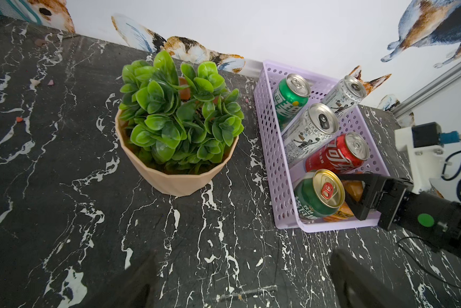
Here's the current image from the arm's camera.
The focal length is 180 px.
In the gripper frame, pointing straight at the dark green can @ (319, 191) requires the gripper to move down.
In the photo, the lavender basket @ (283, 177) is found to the right of the gripper.
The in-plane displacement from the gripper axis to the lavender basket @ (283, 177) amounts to 0.06m to the right and 0.08m down.
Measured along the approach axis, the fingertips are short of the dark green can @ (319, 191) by 0.14m.
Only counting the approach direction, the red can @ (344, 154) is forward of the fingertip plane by 0.22m.
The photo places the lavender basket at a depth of 0.30m.
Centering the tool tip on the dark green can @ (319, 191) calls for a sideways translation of 0.10m to the right.
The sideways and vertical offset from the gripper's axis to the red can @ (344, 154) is 0.17m to the right and 0.05m down.
